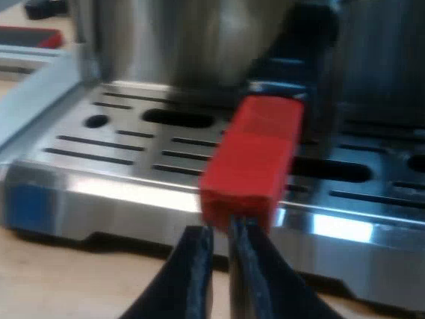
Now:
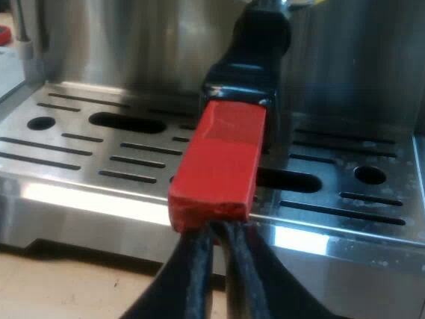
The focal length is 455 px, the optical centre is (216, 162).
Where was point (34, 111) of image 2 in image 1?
[90, 110]
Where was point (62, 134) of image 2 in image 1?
[116, 131]
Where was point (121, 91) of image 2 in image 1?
[169, 88]
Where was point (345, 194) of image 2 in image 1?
[397, 183]
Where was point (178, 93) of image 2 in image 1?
[224, 87]
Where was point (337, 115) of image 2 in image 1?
[386, 104]
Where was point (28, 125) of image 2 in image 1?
[84, 124]
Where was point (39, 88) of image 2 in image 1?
[94, 88]
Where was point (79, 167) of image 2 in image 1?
[132, 161]
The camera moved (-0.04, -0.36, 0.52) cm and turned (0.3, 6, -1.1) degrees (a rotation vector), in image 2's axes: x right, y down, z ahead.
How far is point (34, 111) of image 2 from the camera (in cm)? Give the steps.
In image 1: (90, 110)
Lens distortion: small
With the camera's turn undone = (90, 110) rotated by (-0.3, -6, 1.1) degrees = (38, 108)
Parallax in x = 38 − 34 = 4 px, too small to triangulate
Depth ≈ 32.8 cm
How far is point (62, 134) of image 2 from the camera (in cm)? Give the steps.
In image 1: (116, 131)
Lens distortion: small
With the camera's turn undone = (116, 131) rotated by (-0.3, -6, 1.1) degrees = (65, 130)
Parallax in y = 130 − 134 = -4 px, too small to triangulate
Depth ≈ 30.4 cm
